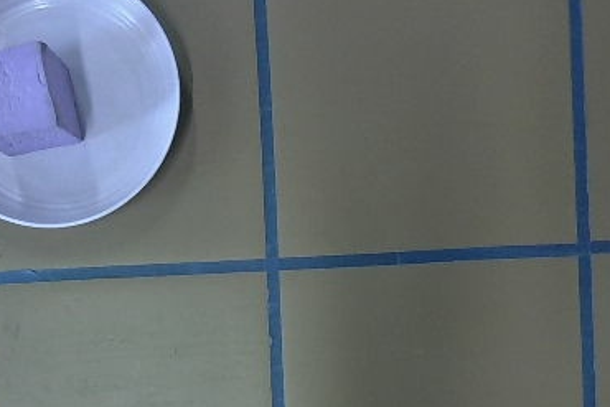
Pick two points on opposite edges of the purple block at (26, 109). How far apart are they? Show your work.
Real size ≈ 7.6 cm
Edge pixels: (12, 46), (36, 150)
Apparent size = √((36 − 12)² + (150 − 46)²) = 107 px
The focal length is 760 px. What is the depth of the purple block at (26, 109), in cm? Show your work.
Distance from the camera = focal length × real size ÷ apparent size = 760 × 7.6 ÷ 107 = 54.0 cm
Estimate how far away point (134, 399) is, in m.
0.603
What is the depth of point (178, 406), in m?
0.601
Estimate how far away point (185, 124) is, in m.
0.600
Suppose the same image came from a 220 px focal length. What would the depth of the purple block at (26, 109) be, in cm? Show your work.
Distance from the camera = focal length × real size ÷ apparent size = 220 × 7.6 ÷ 107 = 15.6 cm
